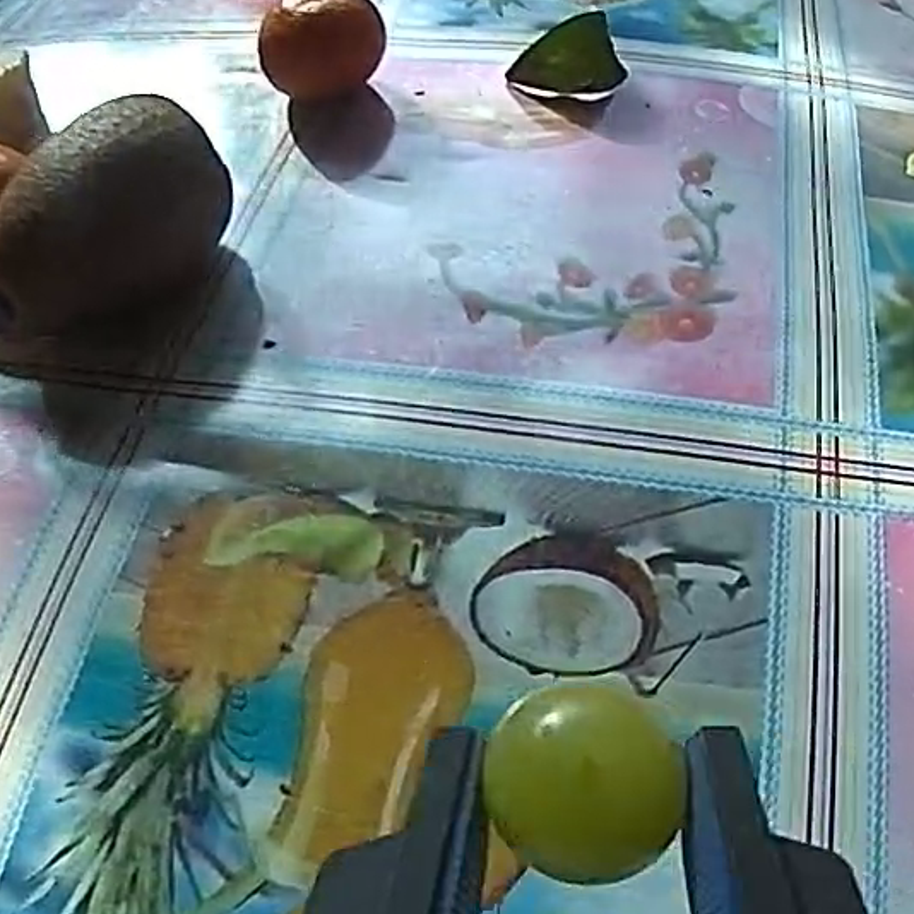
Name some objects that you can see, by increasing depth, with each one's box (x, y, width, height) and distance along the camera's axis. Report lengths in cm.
green leaf: [204, 512, 179, 68]; 18.9 cm
green leaf: [507, 9, 121, 89]; 27.2 cm

